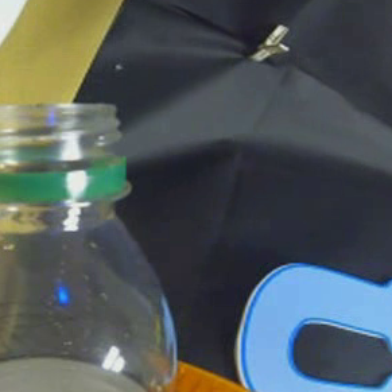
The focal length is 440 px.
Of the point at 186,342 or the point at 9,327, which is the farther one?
the point at 186,342

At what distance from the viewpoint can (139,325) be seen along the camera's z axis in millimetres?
88

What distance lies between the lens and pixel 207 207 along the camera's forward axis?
2.459ft

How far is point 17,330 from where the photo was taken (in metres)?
0.075

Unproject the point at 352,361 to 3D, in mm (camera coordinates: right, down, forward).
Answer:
(238, 250, 539)

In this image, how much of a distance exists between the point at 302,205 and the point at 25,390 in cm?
76.0

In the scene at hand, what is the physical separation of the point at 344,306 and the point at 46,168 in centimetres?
63.6

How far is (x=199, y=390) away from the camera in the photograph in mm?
110

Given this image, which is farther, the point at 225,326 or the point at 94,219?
the point at 225,326

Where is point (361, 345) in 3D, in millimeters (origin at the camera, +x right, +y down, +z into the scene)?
(256, 232, 559)

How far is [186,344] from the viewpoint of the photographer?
52.6 centimetres

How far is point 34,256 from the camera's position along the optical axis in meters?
0.079

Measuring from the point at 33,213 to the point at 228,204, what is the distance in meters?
0.691

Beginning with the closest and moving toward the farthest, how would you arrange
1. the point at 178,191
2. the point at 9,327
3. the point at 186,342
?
the point at 9,327 → the point at 186,342 → the point at 178,191

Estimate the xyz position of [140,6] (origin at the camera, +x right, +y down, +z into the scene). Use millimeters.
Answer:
(-68, -350, 638)

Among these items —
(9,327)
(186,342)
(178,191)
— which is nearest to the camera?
(9,327)

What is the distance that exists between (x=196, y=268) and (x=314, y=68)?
388 millimetres

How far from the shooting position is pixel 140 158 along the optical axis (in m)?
0.832

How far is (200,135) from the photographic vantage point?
2.794 ft

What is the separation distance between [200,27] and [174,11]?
51mm

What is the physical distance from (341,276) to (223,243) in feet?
0.682

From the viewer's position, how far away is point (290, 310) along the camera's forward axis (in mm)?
594
